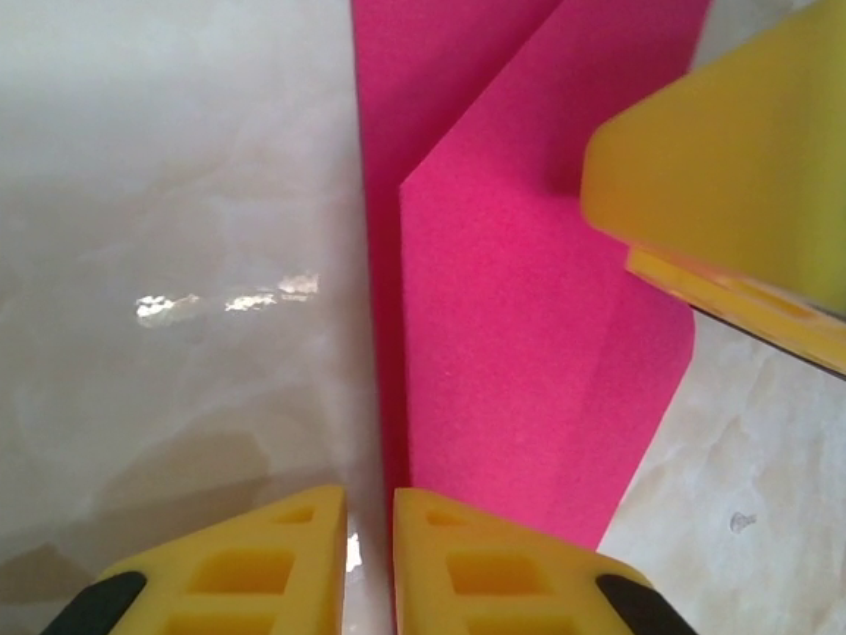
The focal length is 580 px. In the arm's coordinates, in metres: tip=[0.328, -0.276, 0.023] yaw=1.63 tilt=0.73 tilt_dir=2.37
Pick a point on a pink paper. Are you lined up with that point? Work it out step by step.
Pink paper: pixel (547, 358)
Going straight down, the gripper lands at: (348, 501)
Gap right in the picture ~ 0.046 m
Gap up in the picture ~ 0.023 m
Picture right, in the arm's axes = (cos(yaw), sin(yaw)) = (cos(1.63), sin(1.63)) = (-0.059, 0.998)
Picture up, in the arm's axes = (-sin(yaw), cos(yaw)) = (-0.998, -0.059)
Move = gap right * picture right + gap up * picture up = 0.046 * (-0.059, 0.998) + 0.023 * (-0.998, -0.059) = (-0.026, 0.045) m
Target = tip + move = (0.328, -0.276) + (-0.026, 0.045) = (0.302, -0.231) m
Distance to move = sqrt((-0.026)**2 + 0.045**2) = 0.052 m
Lined up (within 0.02 m)? 0.052 >= 0.02, so no
